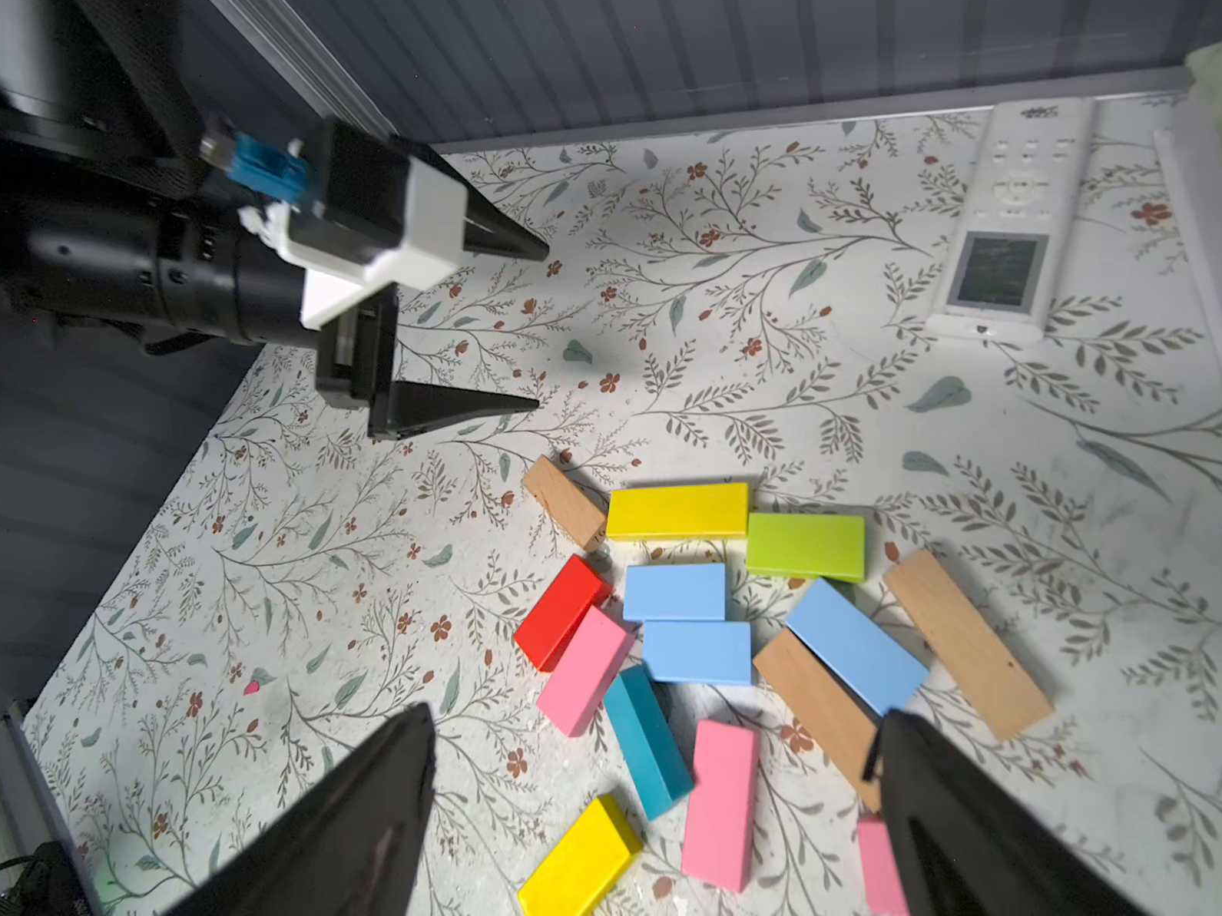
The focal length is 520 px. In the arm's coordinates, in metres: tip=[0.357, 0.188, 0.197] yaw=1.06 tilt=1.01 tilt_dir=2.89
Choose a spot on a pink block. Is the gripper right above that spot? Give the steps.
Pink block: pixel (726, 748)
Going straight down, the gripper lands at: (808, 748)
Gap right in the picture ≈ -0.036 m
Gap up in the picture ≈ -0.001 m
Picture right, in the arm's axes = (cos(yaw), sin(yaw)) = (cos(1.06), sin(1.06)) = (0.489, 0.872)
Picture up, in the arm's axes = (-sin(yaw), cos(yaw)) = (-0.872, 0.489)
Move = gap right * picture right + gap up * picture up = -0.036 * (0.489, 0.872) + (-0.001) * (-0.872, 0.489) = (-0.017, -0.032) m
Goal = tip + move = (0.357, 0.188) + (-0.017, -0.032) = (0.340, 0.156) m
Distance to move = sqrt((-0.017)^2 + (-0.032)^2) = 0.036 m
Lined up (within 0.02 m)? 0.036 >= 0.02, so no
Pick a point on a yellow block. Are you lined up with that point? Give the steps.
Yellow block: pixel (707, 510)
Going straight down, the gripper lands at: (808, 748)
Gap right in the picture ≈ -0.042 m
Gap up in the picture ≈ 0.113 m
Picture right, in the arm's axes = (cos(yaw), sin(yaw)) = (cos(1.06), sin(1.06)) = (0.489, 0.872)
Picture up, in the arm's axes = (-sin(yaw), cos(yaw)) = (-0.872, 0.489)
Move = gap right * picture right + gap up * picture up = -0.042 * (0.489, 0.872) + 0.113 * (-0.872, 0.489) = (-0.119, 0.019) m
Goal = tip + move = (0.357, 0.188) + (-0.119, 0.019) = (0.238, 0.207) m
Distance to move = sqrt((-0.119)^2 + 0.019^2) = 0.121 m
Lined up (within 0.02 m)? 0.121 >= 0.02, so no
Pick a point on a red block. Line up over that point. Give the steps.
Red block: pixel (578, 591)
Going straight down, the gripper lands at: (808, 748)
Gap right in the picture ≈ -0.125 m
Gap up in the picture ≈ 0.076 m
Picture right, in the arm's axes = (cos(yaw), sin(yaw)) = (cos(1.06), sin(1.06)) = (0.489, 0.872)
Picture up, in the arm's axes = (-sin(yaw), cos(yaw)) = (-0.872, 0.489)
Move = gap right * picture right + gap up * picture up = -0.125 * (0.489, 0.872) + 0.076 * (-0.872, 0.489) = (-0.127, -0.072) m
Goal = tip + move = (0.357, 0.188) + (-0.127, -0.072) = (0.230, 0.116) m
Distance to move = sqrt((-0.127)^2 + (-0.072)^2) = 0.146 m
Lined up before moving (within 0.02 m)? 0.146 >= 0.02, so no
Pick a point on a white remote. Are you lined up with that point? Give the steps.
White remote: pixel (998, 277)
Going straight down, the gripper lands at: (808, 748)
Gap right in the picture ≈ 0.132 m
Gap up in the picture ≈ 0.212 m
Picture right, in the arm's axes = (cos(yaw), sin(yaw)) = (cos(1.06), sin(1.06)) = (0.489, 0.872)
Picture up, in the arm's axes = (-sin(yaw), cos(yaw)) = (-0.872, 0.489)
Move = gap right * picture right + gap up * picture up = 0.132 * (0.489, 0.872) + 0.212 * (-0.872, 0.489) = (-0.120, 0.219) m
Goal = tip + move = (0.357, 0.188) + (-0.120, 0.219) = (0.237, 0.407) m
Distance to move = sqrt((-0.120)^2 + 0.219^2) = 0.250 m
Lined up (within 0.02 m)? 0.250 >= 0.02, so no
